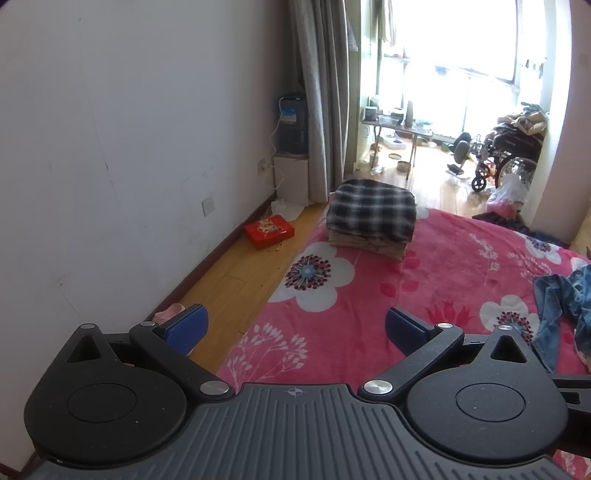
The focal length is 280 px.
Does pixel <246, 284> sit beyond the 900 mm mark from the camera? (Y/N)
Y.
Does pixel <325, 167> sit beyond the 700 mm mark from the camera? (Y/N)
Y.
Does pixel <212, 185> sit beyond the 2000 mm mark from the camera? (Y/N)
N.
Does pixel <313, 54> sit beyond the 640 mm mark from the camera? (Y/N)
Y.
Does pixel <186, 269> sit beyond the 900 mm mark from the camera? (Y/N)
Y.
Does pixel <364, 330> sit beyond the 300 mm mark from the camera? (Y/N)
Y.
